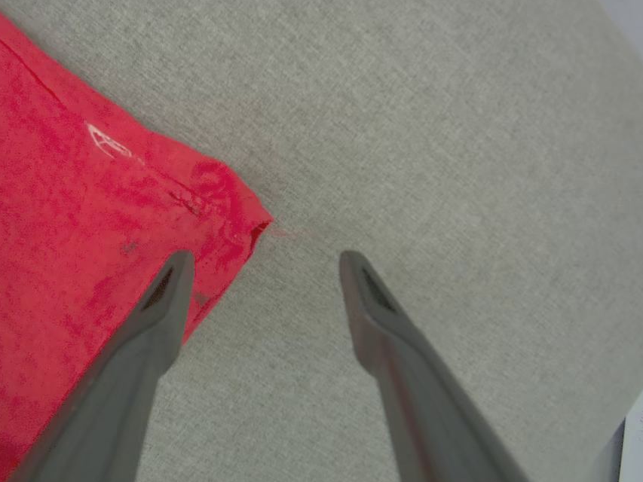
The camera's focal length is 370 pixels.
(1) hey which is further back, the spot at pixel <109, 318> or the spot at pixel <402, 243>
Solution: spot at pixel <402, 243>
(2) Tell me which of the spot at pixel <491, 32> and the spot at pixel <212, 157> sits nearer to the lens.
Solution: spot at pixel <212, 157>
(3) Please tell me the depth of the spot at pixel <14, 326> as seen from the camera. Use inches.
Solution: 5.3
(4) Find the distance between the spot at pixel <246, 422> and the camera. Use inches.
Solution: 7.2
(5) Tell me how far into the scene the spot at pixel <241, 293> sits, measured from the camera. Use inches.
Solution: 6.7
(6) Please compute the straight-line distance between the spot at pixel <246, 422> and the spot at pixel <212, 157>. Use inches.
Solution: 5.3
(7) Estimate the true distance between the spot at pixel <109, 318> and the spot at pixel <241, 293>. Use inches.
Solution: 2.3
